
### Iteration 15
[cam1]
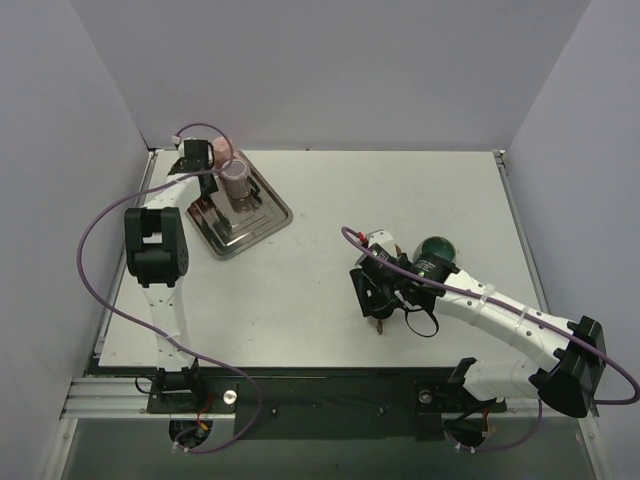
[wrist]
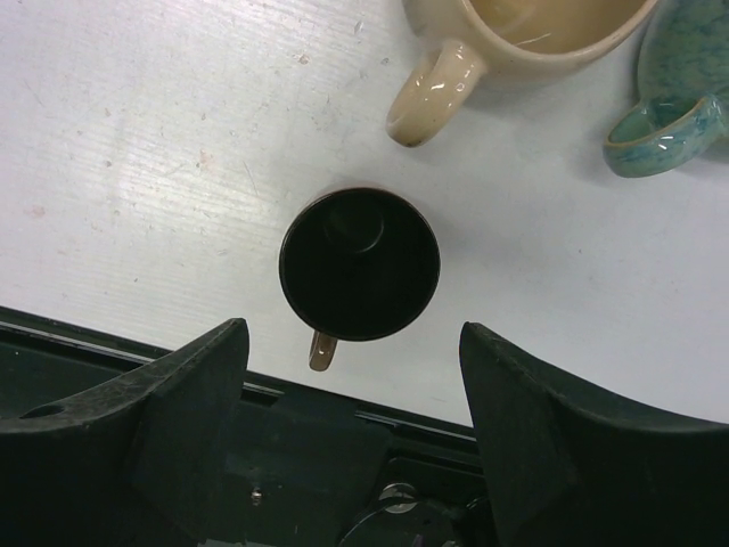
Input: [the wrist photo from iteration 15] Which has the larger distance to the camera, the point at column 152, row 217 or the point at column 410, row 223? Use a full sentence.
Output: Comparing the point at column 152, row 217 with the point at column 410, row 223, the object at greater depth is the point at column 152, row 217.

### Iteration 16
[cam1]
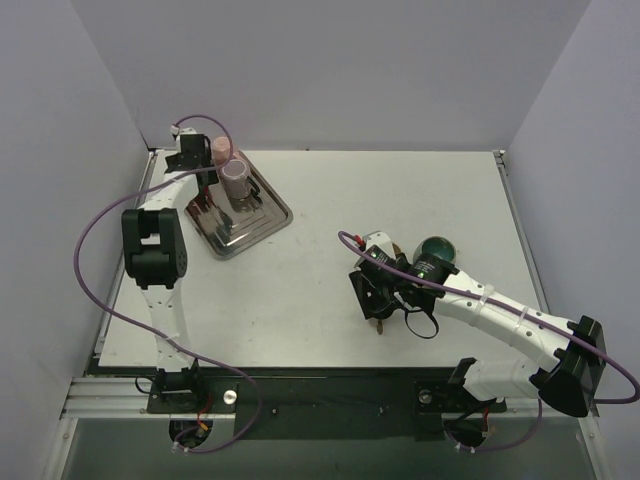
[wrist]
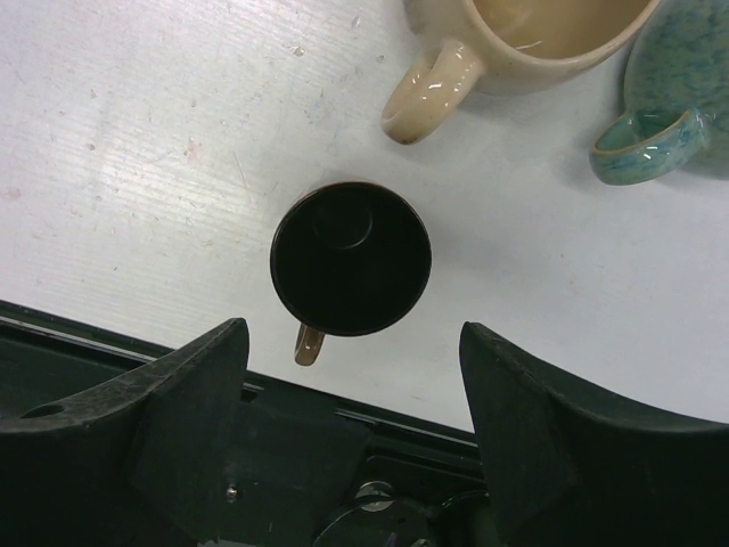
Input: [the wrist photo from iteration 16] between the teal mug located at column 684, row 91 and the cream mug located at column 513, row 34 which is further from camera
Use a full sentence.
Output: Of the teal mug located at column 684, row 91 and the cream mug located at column 513, row 34, the more distant from the viewpoint is the cream mug.
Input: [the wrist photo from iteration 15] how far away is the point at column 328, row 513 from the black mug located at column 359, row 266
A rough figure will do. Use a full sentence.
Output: The estimated distance from the point at column 328, row 513 to the black mug located at column 359, row 266 is 8 in.
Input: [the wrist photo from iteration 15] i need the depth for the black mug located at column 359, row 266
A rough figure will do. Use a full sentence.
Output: The camera depth at the black mug located at column 359, row 266 is 10 in.
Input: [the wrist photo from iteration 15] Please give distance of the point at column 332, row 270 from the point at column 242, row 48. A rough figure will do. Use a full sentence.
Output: The point at column 332, row 270 and the point at column 242, row 48 are 5 in apart.
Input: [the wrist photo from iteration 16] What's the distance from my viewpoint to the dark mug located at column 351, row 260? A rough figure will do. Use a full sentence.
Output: The camera sees the dark mug located at column 351, row 260 at a depth of 10 in.
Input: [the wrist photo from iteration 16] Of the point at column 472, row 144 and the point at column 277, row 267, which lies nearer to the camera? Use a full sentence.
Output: Of the point at column 472, row 144 and the point at column 277, row 267, the shallower in depth is the point at column 277, row 267.
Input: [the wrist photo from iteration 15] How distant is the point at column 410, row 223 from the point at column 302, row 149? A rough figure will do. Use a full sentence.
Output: The actual distance between the point at column 302, row 149 and the point at column 410, row 223 is close to 4 in.
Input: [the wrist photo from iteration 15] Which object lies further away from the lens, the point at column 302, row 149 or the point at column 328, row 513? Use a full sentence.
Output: Of the point at column 302, row 149 and the point at column 328, row 513, the one sitting further away is the point at column 328, row 513.
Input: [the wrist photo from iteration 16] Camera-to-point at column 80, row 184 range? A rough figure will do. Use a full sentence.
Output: The estimated depth of the point at column 80, row 184 from the camera is 10 in.
